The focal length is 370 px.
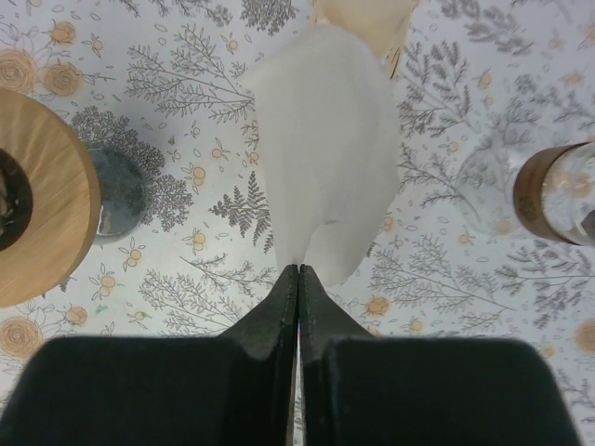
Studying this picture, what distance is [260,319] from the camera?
9.0 centimetres

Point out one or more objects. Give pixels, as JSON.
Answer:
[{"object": "white paper coffee filter", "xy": [323, 153]}]

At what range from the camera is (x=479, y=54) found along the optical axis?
0.338 m

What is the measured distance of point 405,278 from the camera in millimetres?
356

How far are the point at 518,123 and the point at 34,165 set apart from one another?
38.9cm

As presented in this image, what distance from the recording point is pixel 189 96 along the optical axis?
32.4 centimetres

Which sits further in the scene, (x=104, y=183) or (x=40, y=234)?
(x=104, y=183)

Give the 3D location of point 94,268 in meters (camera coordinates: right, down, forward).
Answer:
(-0.191, 0.038, 0.334)

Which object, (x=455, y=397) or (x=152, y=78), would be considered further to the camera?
(x=152, y=78)

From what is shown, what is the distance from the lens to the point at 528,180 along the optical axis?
0.264m

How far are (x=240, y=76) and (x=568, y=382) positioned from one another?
455 millimetres

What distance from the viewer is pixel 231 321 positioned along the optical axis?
1.146 feet

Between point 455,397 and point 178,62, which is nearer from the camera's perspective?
point 455,397

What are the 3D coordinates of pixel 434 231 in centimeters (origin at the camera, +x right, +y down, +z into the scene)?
(13.0, 0.5, 35.4)

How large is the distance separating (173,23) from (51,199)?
0.687 feet

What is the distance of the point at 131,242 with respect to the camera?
334 mm

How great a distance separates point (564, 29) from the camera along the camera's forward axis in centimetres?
34.2

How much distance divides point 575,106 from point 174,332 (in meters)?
0.444
